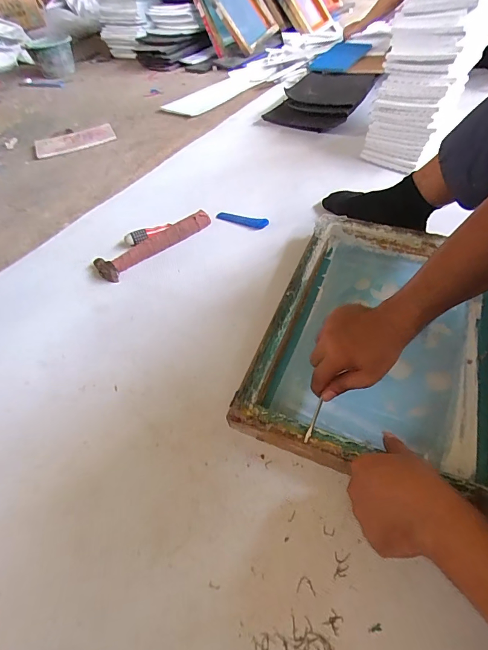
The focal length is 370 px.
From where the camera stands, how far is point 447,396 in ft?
1.636

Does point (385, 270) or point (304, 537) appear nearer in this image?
point (304, 537)

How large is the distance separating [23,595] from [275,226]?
2.281ft

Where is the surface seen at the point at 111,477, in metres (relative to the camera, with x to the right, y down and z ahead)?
(-0.167, 0.193, 0.496)

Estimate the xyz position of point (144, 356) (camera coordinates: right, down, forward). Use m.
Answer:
(-0.163, 0.050, 0.626)

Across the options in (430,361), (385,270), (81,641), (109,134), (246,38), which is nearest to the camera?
(81,641)

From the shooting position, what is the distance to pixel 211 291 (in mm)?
723

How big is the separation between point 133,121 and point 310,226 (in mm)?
902

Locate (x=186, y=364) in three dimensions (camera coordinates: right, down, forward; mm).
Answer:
(-92, 62, 614)

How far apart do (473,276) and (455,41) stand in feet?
1.865

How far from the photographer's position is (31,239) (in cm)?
93.5

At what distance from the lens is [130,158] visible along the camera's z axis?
1131 mm

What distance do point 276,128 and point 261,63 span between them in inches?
25.71

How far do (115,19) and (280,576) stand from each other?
205.6 cm

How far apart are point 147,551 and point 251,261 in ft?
1.696

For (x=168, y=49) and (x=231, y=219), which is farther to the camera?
(x=168, y=49)

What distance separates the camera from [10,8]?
1709mm

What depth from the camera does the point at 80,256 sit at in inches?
32.08

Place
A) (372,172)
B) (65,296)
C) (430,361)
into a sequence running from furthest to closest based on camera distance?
(372,172) → (65,296) → (430,361)

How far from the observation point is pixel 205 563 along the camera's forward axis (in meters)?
0.422

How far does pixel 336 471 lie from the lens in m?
0.464

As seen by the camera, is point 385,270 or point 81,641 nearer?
point 81,641

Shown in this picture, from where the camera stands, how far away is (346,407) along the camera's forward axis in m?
0.512
